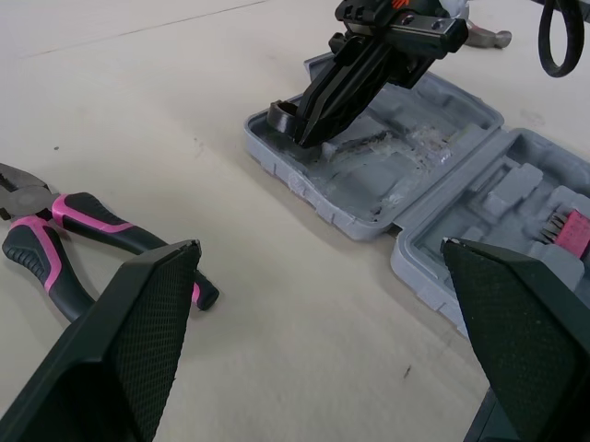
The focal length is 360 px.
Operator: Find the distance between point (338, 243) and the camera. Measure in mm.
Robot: It's roughly 221 millimetres from the lens.
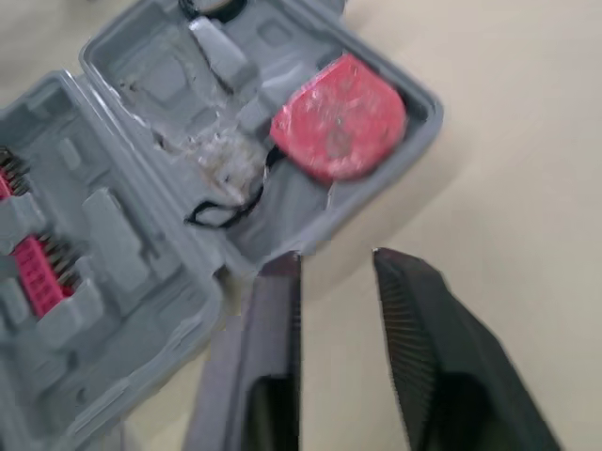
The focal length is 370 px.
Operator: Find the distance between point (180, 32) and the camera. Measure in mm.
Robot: It's roughly 249 millimetres from the lens.
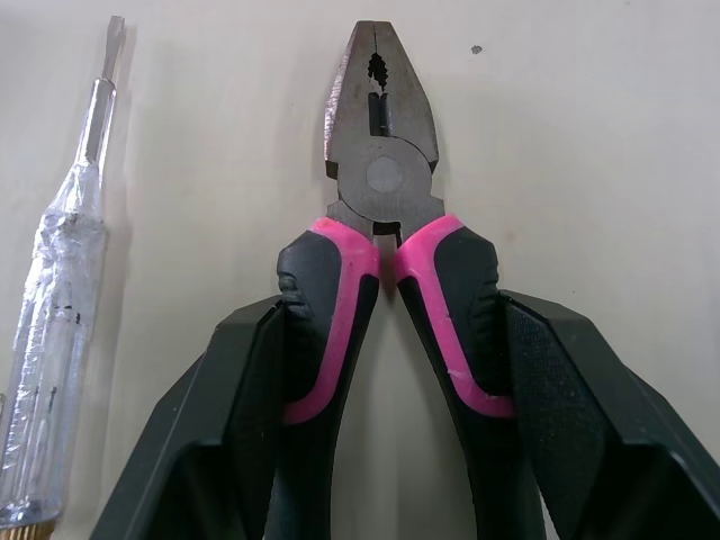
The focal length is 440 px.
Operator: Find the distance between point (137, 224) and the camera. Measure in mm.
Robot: It's roughly 123 millimetres from the lens.
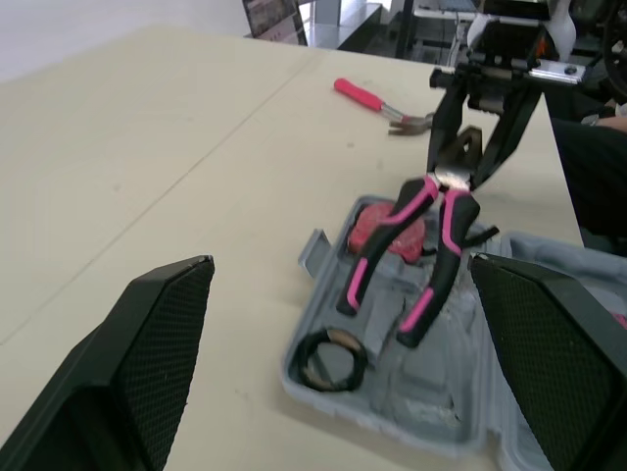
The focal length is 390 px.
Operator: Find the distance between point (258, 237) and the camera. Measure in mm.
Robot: It's roughly 353 millimetres from the lens.
